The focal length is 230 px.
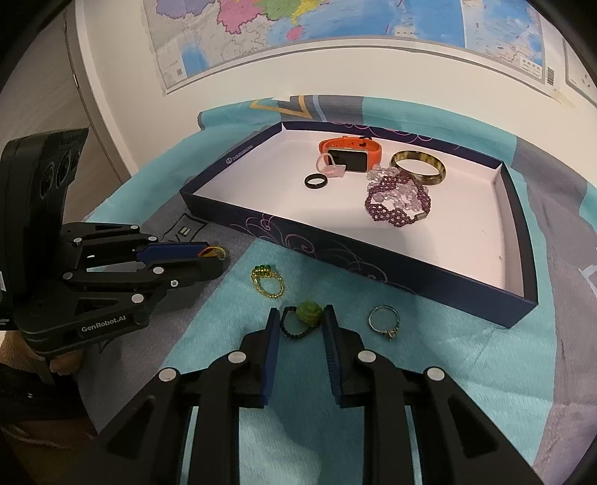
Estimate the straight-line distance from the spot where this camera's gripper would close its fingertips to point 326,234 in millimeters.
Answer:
52

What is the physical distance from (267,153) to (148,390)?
11.34 inches

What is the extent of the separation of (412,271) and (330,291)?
0.169ft

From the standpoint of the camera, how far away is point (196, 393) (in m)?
0.060

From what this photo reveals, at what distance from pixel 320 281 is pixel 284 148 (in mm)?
214

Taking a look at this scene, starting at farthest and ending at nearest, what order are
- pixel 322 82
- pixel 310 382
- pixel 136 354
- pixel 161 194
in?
pixel 322 82
pixel 161 194
pixel 136 354
pixel 310 382

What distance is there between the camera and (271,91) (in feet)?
1.216

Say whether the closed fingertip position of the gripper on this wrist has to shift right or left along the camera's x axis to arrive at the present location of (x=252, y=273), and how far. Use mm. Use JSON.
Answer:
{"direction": "left", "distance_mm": 33}

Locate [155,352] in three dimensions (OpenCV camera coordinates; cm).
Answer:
(-10.1, 6.6, 12.7)

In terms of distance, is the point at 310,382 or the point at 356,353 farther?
the point at 310,382

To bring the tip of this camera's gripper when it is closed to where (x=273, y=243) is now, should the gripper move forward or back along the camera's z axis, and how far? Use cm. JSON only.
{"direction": "forward", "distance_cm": 4.0}

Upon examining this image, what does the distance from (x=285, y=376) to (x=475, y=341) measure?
0.367ft

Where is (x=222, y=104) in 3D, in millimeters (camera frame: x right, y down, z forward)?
(-190, -380, 450)

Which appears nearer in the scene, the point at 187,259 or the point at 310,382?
the point at 310,382

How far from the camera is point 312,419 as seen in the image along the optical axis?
9.3 centimetres

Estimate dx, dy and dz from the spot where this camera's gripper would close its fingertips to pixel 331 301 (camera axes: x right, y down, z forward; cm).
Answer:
(1.8, -1.0, 0.6)

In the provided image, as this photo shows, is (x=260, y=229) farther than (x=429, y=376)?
Yes

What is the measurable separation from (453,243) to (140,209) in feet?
1.201

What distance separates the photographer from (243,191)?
0.226m

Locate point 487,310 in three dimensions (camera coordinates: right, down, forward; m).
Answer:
(0.108, 0.030, 0.096)

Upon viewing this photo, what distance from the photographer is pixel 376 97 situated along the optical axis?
287 millimetres

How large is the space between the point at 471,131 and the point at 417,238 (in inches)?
9.62

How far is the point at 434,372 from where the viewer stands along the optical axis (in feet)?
0.204

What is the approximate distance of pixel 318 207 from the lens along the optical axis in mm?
190

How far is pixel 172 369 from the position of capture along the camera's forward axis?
0.063 m

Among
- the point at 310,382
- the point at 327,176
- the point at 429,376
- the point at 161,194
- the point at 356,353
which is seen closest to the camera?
the point at 429,376

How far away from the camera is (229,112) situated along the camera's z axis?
16.98 inches
